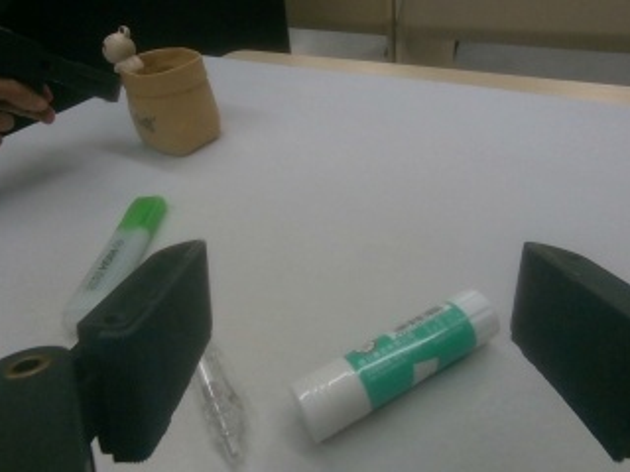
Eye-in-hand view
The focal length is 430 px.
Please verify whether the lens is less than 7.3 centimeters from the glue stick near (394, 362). No.
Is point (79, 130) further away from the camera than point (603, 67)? No.
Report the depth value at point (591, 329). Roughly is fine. 7 centimeters.
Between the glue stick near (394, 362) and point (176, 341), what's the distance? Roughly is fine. 12 centimeters.
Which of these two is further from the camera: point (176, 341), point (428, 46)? Point (428, 46).
